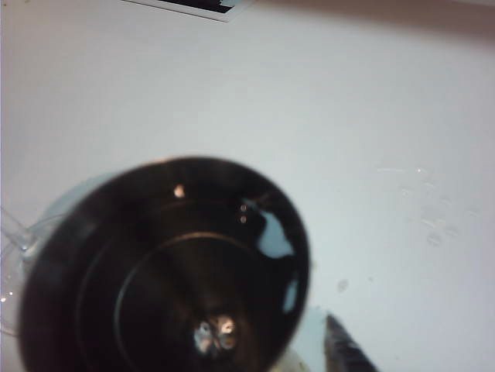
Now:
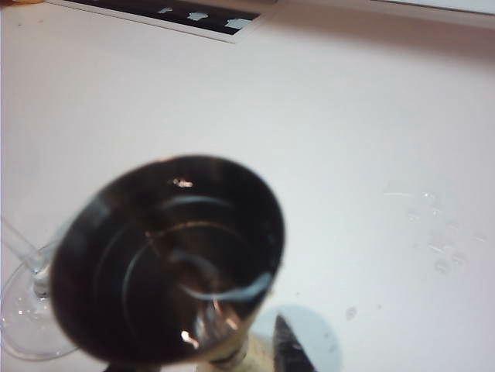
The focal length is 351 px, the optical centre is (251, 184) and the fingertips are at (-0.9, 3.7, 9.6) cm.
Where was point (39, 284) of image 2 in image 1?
[28, 261]
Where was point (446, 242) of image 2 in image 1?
[439, 217]
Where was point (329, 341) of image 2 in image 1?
[321, 313]
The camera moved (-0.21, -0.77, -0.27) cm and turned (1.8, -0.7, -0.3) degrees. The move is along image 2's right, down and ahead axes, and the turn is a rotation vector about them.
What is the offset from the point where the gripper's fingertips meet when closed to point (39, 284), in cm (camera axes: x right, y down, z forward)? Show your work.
In image 1: (28, 261)
Lens distortion: small
With the camera's turn undone = (28, 261) rotated by (-1.8, 0.7, 0.3) degrees = (32, 271)
Parallax in y = 271 − 284 = -13 px
Pixels from centre = 271 − 184 = 87 px
Depth = (focal length × move down − pixels from centre × move ahead) ÷ parallax = (351 × (-0.77) − 87 × (-0.27)) ÷ (-13) = (-270.27 − (-23.49)) ÷ (-13) = -246.78 ÷ (-13) = 19.0 cm
Right of the camera = (x − centre x) × depth ÷ focal length = (39 − 251) × 19.0 ÷ 351 = -11.5 cm
Down from the camera = (y − centre y) × depth ÷ focal length = (284 − 184) × 19.0 ÷ 351 = 5.4 cm
From the fingertips = (right, down, depth) − fingertips = (-11.5, 5.4, 19.0) − (-0.9, 3.7, 9.6) = (-10.6, 1.7, 9.4) cm
If I closed now, would that point be between the fingertips? no
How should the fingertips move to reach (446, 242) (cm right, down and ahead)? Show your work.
In image 1: (439, 217)
Lens distortion: small
With the camera's turn undone = (439, 217) rotated by (-1.8, 0.7, 0.3) degrees = (445, 229)
Parallax in y = 229 − 242 = -13 px
Pixels from centre = 229 − 184 = 45 px
Depth = (focal length × move down − pixels from centre × move ahead) ÷ parallax = (351 × (-0.77) − 45 × (-0.27)) ÷ (-13) = (-270.27 − (-12.15)) ÷ (-13) = -258.12 ÷ (-13) = 19.9 cm
Right of the camera = (x − centre x) × depth ÷ focal length = (446 − 251) × 19.9 ÷ 351 = 11.1 cm
Down from the camera = (y − centre y) × depth ÷ focal length = (242 − 184) × 19.9 ÷ 351 = 3.3 cm
From the fingertips = (right, down, depth) − fingertips = (11.1, 3.3, 19.9) − (-0.9, 3.7, 9.6) = (12.0, -0.4, 10.3) cm
If I closed now, would that point be between the fingertips? no
